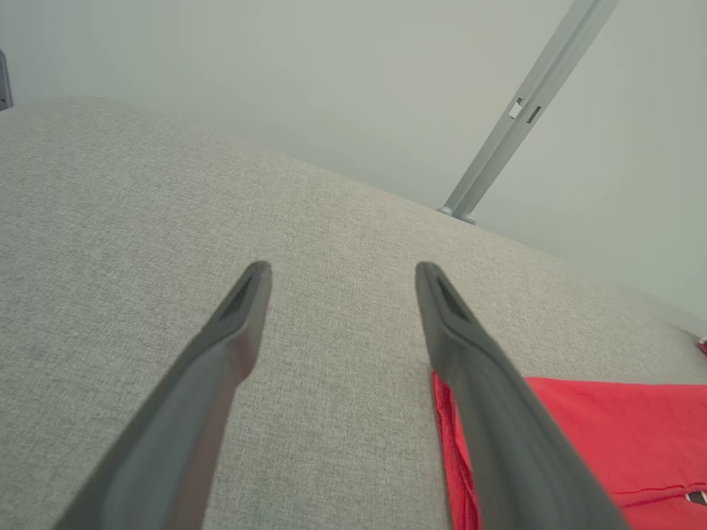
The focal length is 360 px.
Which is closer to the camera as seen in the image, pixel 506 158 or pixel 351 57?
pixel 351 57

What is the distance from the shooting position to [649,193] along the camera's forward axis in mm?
794

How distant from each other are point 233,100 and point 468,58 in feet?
1.472

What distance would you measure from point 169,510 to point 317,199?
0.343 metres

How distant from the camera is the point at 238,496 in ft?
0.555

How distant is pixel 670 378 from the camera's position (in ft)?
1.250

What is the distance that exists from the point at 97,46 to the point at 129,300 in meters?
0.694

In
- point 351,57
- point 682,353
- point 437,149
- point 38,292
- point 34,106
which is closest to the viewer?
point 38,292

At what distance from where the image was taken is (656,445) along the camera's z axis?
11.10 inches

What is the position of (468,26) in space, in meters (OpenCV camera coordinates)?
(0.200, -0.412, 0.603)

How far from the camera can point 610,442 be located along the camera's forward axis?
0.272 meters

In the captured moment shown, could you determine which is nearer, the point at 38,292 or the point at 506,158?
the point at 38,292

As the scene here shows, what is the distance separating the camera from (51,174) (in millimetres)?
264

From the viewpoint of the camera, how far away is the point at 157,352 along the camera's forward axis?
19.7 cm

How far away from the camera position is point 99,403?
0.170 m

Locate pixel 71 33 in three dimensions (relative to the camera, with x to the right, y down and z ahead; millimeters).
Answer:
(-531, -437, 608)

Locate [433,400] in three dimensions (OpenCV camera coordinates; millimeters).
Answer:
(53, 90, 244)

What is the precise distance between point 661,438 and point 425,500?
0.731 feet

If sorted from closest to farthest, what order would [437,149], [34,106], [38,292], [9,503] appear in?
[9,503] < [38,292] < [34,106] < [437,149]

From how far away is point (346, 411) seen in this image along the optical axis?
0.709 feet

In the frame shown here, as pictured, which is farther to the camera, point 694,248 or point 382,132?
point 694,248

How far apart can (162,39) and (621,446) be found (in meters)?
0.853

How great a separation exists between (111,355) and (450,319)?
0.189 meters
